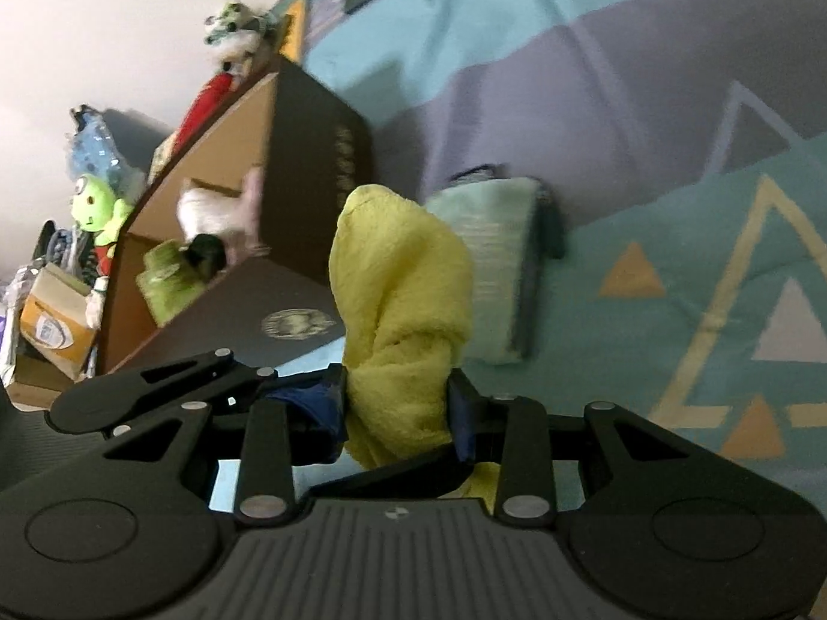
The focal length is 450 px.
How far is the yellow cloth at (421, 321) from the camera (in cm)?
15.4
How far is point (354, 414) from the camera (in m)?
0.136
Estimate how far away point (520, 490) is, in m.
0.065
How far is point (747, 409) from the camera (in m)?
0.140
